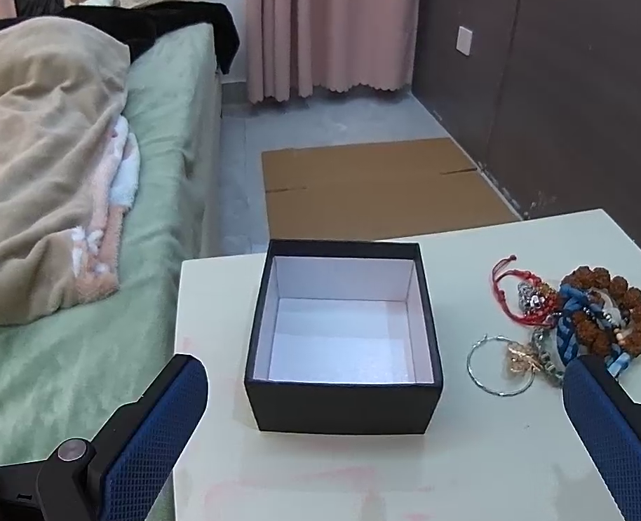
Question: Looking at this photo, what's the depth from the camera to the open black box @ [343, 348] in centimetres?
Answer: 29.6cm.

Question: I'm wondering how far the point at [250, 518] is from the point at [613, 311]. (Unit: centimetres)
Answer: 31.3cm.

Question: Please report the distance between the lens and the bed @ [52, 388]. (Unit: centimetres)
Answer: 26.8cm.

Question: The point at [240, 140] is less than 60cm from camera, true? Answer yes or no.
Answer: No.

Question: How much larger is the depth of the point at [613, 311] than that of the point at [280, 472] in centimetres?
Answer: 6.6cm.

